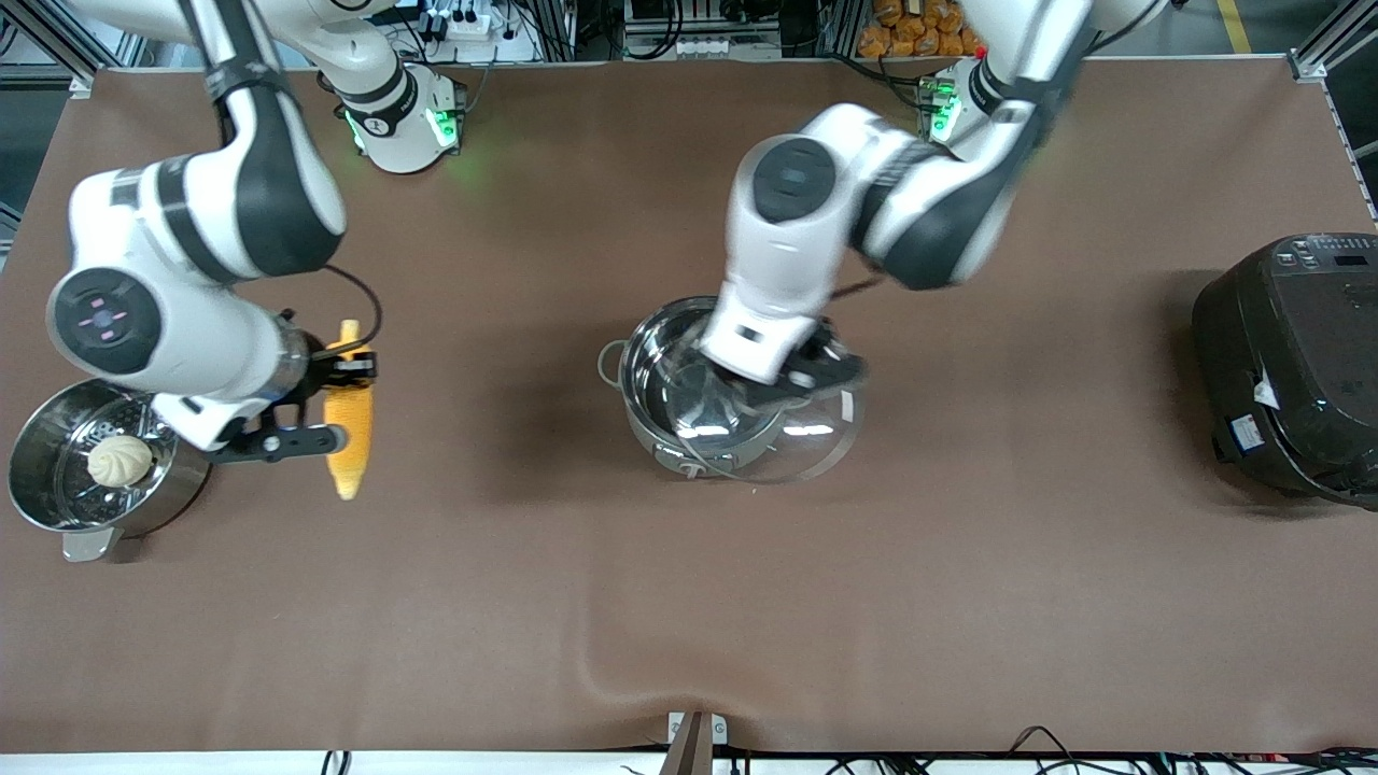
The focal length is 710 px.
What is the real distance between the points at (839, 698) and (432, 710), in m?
0.556
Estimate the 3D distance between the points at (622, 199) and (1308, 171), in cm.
121.4
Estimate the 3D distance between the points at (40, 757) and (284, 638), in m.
0.345
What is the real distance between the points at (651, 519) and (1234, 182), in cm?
117.0
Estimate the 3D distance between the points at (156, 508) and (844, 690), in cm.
102.5
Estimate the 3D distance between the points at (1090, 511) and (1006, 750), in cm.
36.1
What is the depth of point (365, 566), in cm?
104.4
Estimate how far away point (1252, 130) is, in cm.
128.3
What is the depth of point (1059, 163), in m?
1.255
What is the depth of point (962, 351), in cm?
114.3
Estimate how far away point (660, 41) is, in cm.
210.9
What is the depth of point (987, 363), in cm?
113.4
